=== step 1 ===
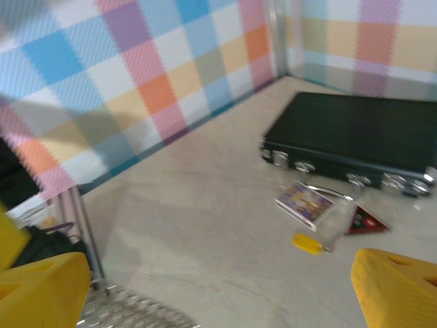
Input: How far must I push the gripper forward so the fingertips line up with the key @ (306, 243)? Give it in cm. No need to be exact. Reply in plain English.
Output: Moving straight along its axis, the tool tip reaches the level of the key @ (306, 243) after 26 centimetres.
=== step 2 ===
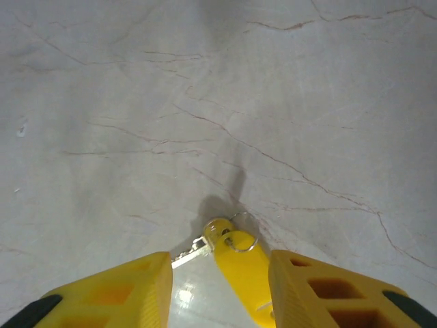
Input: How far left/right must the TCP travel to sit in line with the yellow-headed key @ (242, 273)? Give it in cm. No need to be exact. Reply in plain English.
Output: Centering the tool tip on the yellow-headed key @ (242, 273) calls for a sideways translation of 1 centimetre to the right.
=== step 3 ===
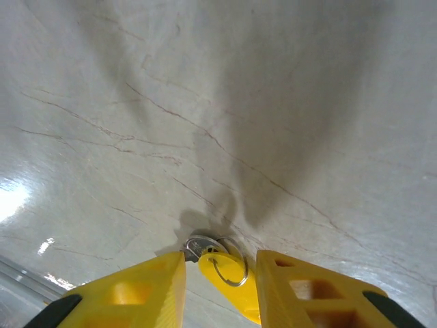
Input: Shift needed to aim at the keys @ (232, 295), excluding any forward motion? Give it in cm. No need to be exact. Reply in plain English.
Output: The in-plane displacement between the gripper axis and the keys @ (232, 295) amounts to 1 centimetre to the right and 3 centimetres down.
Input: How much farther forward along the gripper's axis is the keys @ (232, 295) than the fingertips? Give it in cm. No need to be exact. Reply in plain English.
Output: In the gripper's forward direction, the gap from the tips to the keys @ (232, 295) measures 1 centimetre.
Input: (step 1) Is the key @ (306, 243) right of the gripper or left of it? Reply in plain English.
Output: Measured against the claw, the key @ (306, 243) lies right.
